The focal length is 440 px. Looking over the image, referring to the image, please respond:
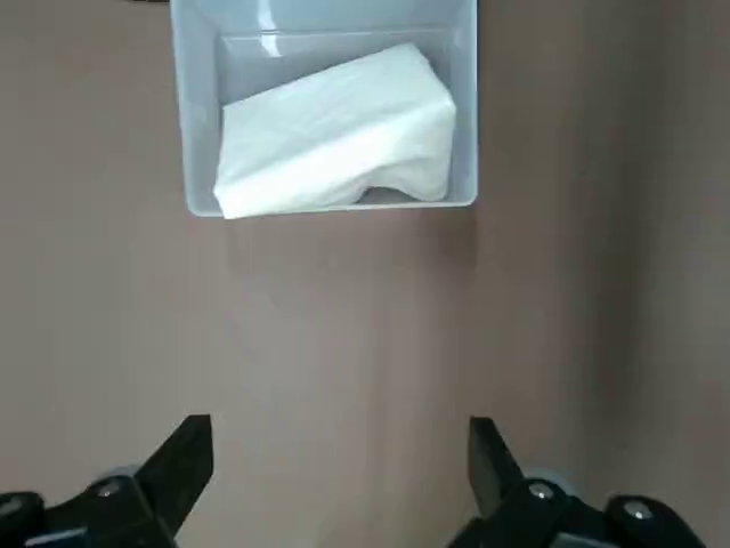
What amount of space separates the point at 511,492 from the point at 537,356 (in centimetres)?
55.3

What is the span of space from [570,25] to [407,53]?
23.6 centimetres

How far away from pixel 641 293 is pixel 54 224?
31.70 inches

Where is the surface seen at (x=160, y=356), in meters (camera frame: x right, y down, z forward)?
(-0.292, 0.108, 0.622)

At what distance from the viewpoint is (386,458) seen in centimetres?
63.6

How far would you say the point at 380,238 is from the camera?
59.7 cm

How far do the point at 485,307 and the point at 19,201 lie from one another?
650 mm

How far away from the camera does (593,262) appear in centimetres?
59.2

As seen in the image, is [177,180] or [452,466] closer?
[177,180]

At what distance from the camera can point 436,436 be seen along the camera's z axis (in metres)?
0.630

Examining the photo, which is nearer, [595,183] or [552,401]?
[595,183]

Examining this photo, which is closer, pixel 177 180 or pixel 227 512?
pixel 177 180

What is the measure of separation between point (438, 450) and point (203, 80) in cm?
57.8

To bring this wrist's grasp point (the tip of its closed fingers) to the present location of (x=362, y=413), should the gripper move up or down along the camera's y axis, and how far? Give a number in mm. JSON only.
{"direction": "down", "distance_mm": 139}

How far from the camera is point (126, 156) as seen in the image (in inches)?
23.11

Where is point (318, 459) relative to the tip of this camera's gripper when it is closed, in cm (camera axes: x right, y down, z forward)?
(-6.1, 20.8, 48.2)

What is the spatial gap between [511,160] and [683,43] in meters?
0.257

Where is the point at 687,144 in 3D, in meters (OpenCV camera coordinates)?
(0.418, -0.178, 0.573)

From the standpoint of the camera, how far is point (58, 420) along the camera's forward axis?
0.635 m

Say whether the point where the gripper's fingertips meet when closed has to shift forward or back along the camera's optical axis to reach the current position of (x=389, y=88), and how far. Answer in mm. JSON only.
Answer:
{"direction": "forward", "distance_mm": 305}

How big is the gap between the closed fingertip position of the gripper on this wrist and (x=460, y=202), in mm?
384

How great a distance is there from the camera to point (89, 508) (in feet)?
0.299

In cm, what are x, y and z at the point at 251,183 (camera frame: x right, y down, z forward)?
(-11.8, -9.9, 45.1)

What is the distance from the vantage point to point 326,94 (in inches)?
19.00

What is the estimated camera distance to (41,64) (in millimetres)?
573
